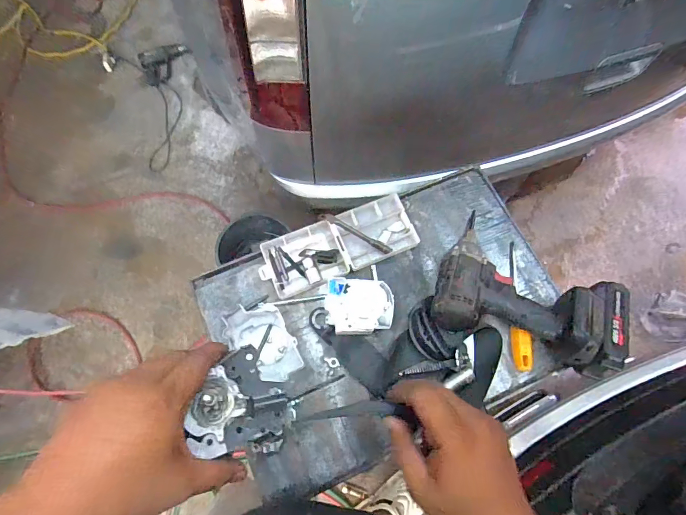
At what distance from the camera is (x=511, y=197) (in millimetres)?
1544

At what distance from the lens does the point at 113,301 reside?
56.63 inches

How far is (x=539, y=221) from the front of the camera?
4.977 ft

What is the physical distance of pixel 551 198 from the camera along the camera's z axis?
1.53 meters

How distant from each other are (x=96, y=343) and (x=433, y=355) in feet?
4.27

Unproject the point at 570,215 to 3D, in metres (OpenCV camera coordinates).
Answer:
(0.870, -0.161, 1.514)

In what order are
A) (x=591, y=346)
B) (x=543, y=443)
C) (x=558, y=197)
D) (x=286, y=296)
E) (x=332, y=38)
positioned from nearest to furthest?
(x=591, y=346) → (x=286, y=296) → (x=543, y=443) → (x=332, y=38) → (x=558, y=197)

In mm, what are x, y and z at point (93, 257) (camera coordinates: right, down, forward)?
(-938, -1, 1488)

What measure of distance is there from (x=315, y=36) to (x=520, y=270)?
869 mm

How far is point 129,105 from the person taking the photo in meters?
1.79

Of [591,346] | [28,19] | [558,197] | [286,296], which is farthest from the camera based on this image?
[28,19]

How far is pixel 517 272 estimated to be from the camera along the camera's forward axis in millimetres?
570

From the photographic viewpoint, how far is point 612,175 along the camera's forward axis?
156.4 centimetres

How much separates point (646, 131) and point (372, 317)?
168.7cm

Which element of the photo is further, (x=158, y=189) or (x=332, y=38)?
(x=158, y=189)

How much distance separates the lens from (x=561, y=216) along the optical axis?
1.51 metres

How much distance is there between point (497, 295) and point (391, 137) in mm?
865

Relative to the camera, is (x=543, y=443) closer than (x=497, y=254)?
No

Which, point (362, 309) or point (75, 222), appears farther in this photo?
point (75, 222)

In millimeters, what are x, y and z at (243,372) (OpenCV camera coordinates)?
(-89, 102, 351)

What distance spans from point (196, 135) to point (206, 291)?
4.355ft

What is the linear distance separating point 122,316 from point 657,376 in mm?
1595

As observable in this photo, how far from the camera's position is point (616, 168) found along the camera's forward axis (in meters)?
1.57
